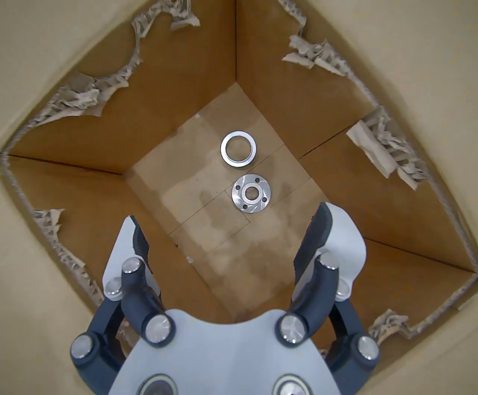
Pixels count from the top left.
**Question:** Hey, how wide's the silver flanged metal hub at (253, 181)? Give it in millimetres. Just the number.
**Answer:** 56

